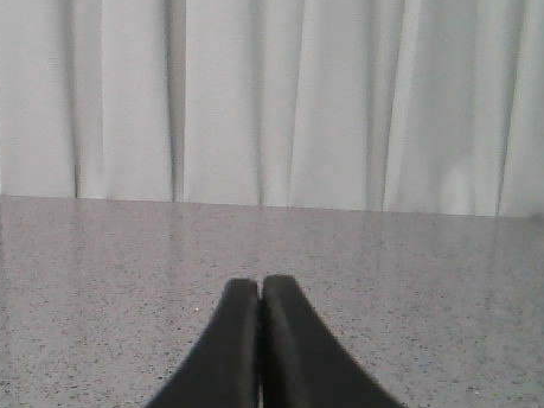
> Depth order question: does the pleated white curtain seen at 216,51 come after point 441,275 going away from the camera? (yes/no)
Yes
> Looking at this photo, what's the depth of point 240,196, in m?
Roughly 0.767 meters
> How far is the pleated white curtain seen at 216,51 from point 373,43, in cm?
Roughly 19.6 centimeters
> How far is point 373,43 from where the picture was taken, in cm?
Roughly 73.3 centimeters
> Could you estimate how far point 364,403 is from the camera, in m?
Roughly 0.076 meters
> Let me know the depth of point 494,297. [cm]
Roughly 52.5 centimeters
